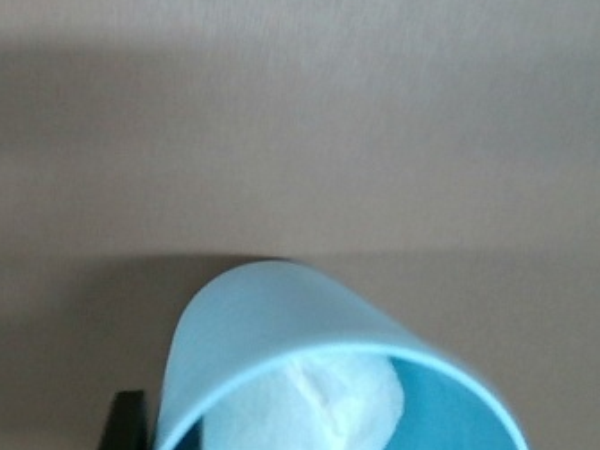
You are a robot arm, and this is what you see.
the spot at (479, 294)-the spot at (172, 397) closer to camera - The spot at (172, 397).
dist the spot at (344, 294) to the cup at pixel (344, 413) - 32 mm.
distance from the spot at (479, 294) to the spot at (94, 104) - 124 mm.
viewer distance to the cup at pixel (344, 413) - 190 mm.
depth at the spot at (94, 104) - 178 mm.
